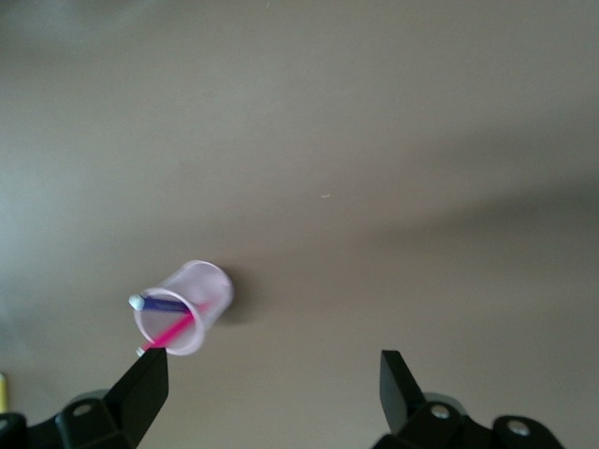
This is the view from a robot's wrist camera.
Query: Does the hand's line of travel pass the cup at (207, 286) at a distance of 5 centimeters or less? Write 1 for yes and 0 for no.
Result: 0
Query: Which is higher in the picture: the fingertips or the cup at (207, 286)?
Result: In the picture, the cup at (207, 286) appears higher than the fingertips.
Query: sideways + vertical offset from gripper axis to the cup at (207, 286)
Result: It's 10.5 centimeters to the left and 5.0 centimeters down.
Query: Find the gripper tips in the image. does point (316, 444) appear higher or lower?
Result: Point (316, 444) is lower in the image.
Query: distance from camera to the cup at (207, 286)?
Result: Estimated at 45.4 centimeters.
